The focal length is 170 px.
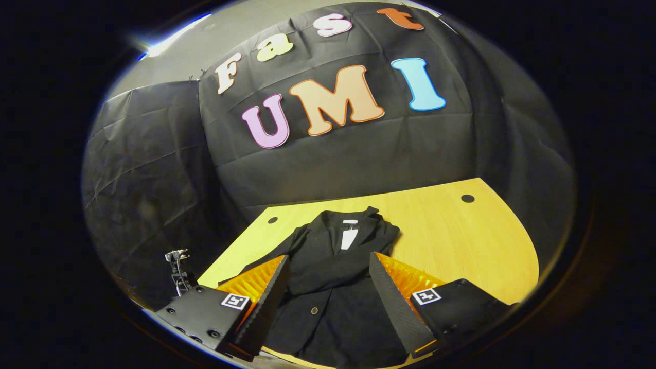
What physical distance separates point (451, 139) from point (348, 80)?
537 mm

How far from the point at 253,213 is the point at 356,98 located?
104.4 centimetres

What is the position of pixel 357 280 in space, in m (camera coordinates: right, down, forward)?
(0.072, 0.251, 0.332)

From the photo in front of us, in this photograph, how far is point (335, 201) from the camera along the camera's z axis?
750 millimetres

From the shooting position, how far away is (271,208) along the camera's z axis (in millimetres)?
895

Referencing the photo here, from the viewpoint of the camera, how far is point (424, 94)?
1.786 feet

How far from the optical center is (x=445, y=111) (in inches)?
21.44

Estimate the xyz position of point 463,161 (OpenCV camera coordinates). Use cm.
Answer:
(62.8, -14.1, 60.1)

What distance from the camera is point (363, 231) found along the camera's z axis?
0.475 metres

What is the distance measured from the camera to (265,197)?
1.011 meters

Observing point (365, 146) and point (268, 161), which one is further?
point (268, 161)

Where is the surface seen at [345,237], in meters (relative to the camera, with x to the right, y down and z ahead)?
(0.055, 0.182, 0.496)

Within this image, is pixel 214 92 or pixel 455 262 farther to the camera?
pixel 214 92

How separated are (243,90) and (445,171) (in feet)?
3.740

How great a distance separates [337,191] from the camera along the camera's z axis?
85.8 cm

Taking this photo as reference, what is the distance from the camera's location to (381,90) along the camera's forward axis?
1.955ft

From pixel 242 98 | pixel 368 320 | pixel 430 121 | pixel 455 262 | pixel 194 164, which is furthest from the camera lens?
pixel 194 164

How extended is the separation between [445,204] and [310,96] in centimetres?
74.3

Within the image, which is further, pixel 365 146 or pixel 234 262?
pixel 365 146

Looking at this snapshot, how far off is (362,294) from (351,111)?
737 mm

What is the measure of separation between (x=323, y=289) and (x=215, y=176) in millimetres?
1206

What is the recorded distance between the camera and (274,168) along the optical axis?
0.898 metres

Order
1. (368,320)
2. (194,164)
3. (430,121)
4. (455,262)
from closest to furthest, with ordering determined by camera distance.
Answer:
(368,320) < (455,262) < (430,121) < (194,164)
